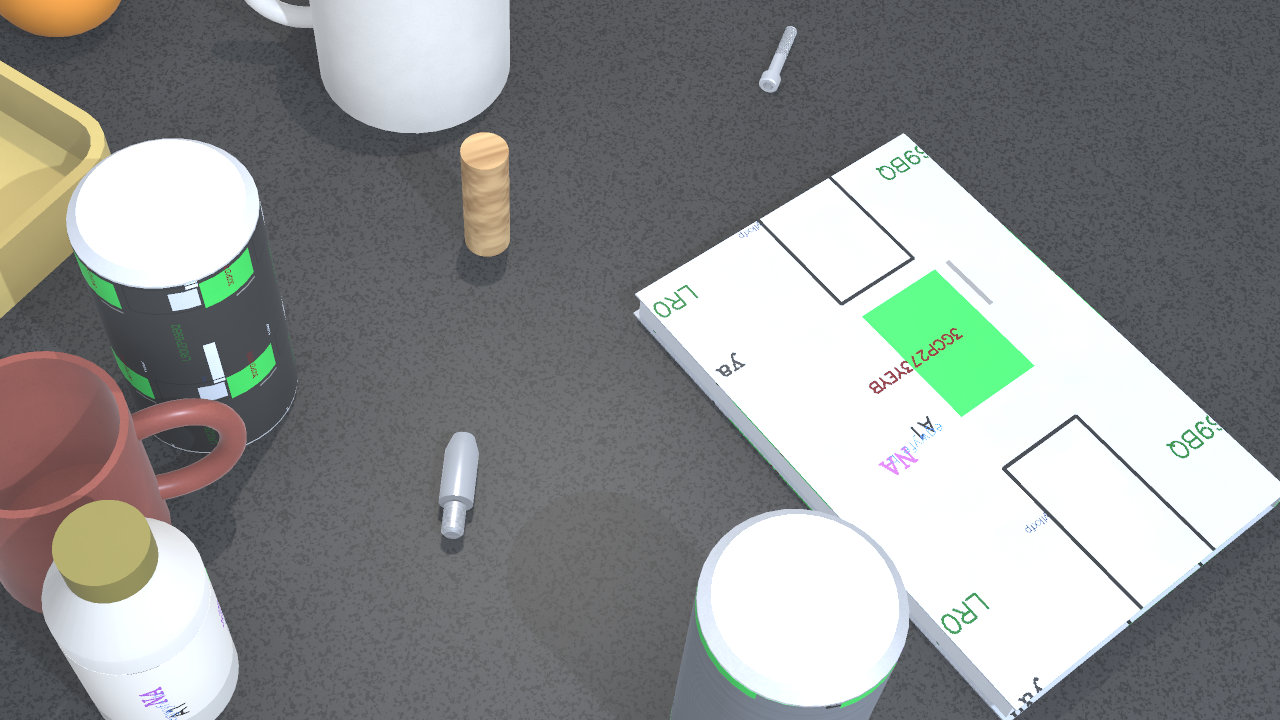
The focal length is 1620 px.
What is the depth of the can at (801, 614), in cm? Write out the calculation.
Real span ≈ 6.6 cm
Opposite edges: (691, 614), (908, 614)
Span in pixels = 908 − 691 = 217 px
Depth = focal length × real span ÷ span in pixels = 1620 × 6.6 ÷ 217 = 49.3 cm
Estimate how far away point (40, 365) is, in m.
0.58
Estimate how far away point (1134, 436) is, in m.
0.66
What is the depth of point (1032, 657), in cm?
60.5
